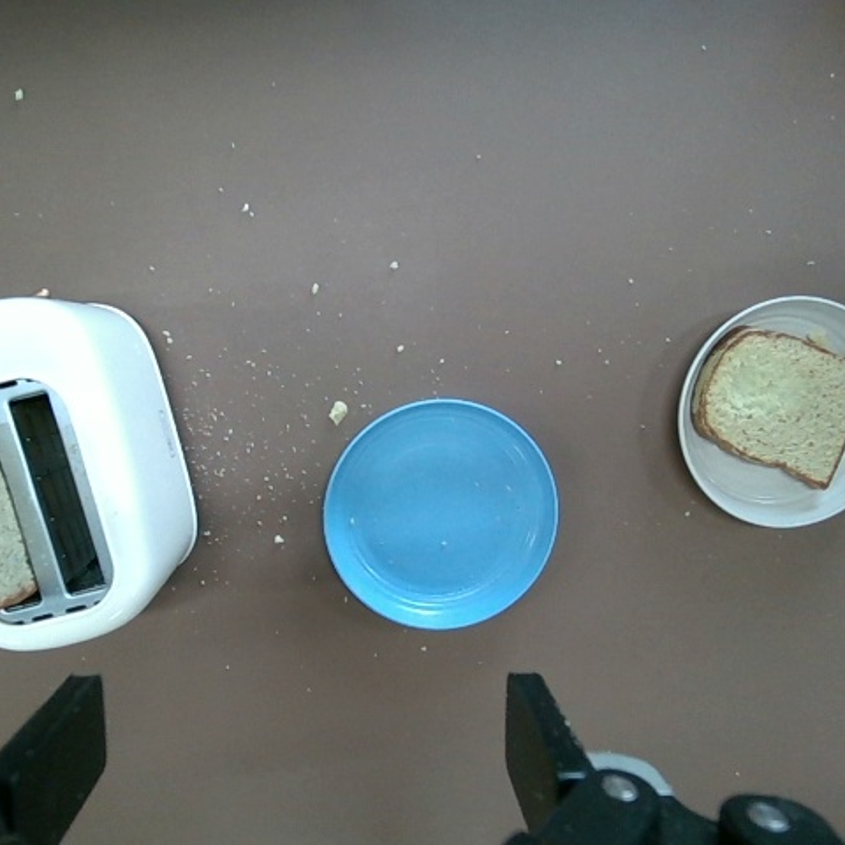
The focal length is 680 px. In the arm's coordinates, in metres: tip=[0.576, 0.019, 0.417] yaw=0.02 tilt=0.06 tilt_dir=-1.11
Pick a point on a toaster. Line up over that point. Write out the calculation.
Toaster: pixel (117, 405)
Going straight down, the gripper lands at: (326, 433)
Offset right in the picture ≈ -0.130 m
Offset up in the picture ≈ 0.043 m
Picture right, in the arm's axes = (cos(yaw), sin(yaw)) = (cos(0.02), sin(0.02)) = (1.000, 0.020)
Picture up, in the arm's axes = (-sin(yaw), cos(yaw)) = (-0.020, 1.000)
Move = offset right * picture right + offset up * picture up = -0.130 * (1.000, 0.020) + 0.043 * (-0.020, 1.000) = (-0.131, 0.040) m
Target = tip + move = (0.576, 0.019) + (-0.131, 0.040) = (0.445, 0.059) m
Distance to move = sqrt((-0.131)^2 + 0.040^2) = 0.137 m
Already lined up (within 0.02 m)? 0.137 >= 0.02, so no
